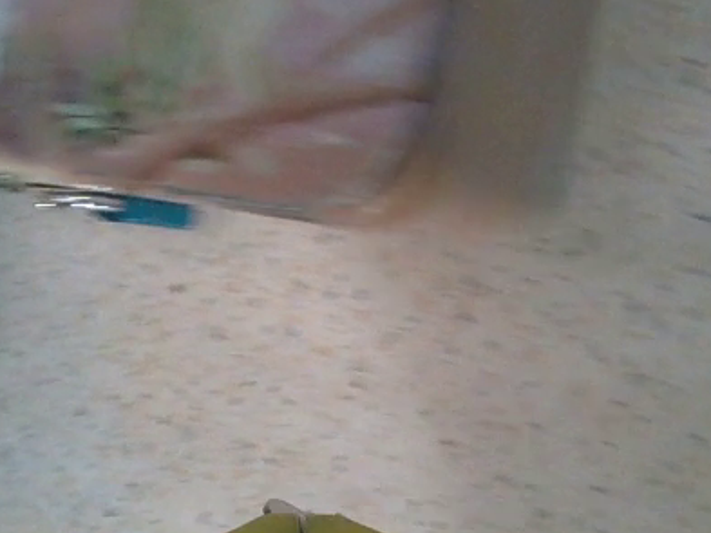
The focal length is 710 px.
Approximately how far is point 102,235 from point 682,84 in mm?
196

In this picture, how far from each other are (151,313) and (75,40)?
0.405 feet

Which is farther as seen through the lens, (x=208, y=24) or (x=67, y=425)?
(x=67, y=425)

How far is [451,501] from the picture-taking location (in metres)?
0.19

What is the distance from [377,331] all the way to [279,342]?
3.4 cm

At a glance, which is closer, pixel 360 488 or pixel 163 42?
pixel 163 42

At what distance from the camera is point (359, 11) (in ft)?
0.35

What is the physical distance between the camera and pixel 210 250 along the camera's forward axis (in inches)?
9.14

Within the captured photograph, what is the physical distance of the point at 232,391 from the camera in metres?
0.23

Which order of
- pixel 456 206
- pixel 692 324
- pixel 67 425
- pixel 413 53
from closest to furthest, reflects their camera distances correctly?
pixel 413 53
pixel 692 324
pixel 456 206
pixel 67 425

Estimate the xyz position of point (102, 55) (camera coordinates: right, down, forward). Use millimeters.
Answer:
(-50, -41, 136)

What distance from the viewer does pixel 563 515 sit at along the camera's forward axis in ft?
0.56

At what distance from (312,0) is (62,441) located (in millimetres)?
223

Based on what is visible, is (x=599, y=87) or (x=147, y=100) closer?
(x=147, y=100)

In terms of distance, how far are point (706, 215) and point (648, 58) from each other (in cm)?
3.8

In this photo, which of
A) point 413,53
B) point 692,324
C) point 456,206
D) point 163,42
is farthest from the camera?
point 456,206

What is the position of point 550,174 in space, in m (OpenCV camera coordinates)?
(0.047, -0.022, 0.177)

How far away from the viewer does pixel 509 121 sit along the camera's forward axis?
0.18 metres

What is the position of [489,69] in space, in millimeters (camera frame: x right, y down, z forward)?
(34, -50, 185)

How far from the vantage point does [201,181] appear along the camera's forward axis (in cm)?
12.1

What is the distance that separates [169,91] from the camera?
126 mm

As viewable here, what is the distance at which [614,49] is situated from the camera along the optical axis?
170 mm

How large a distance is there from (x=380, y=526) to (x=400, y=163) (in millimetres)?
127
